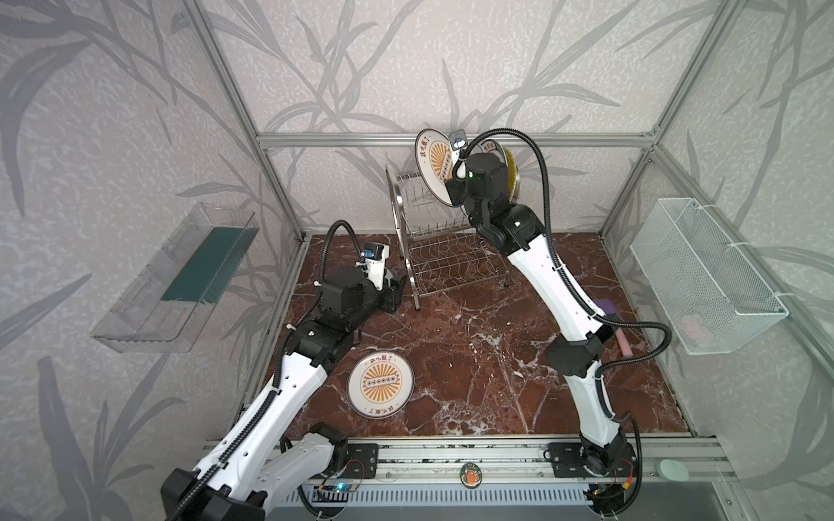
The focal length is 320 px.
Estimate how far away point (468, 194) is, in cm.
55.6
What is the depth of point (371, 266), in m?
0.626
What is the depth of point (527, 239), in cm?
52.1
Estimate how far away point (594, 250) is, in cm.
119.3
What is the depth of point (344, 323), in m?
0.536
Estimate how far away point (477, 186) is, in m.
0.526
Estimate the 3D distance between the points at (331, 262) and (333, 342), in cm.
69.7
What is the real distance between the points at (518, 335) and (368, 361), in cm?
44.9
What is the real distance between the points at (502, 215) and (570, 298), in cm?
17.4
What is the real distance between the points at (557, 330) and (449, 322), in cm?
33.2
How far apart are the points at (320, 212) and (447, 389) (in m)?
0.787
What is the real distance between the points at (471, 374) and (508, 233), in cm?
52.1
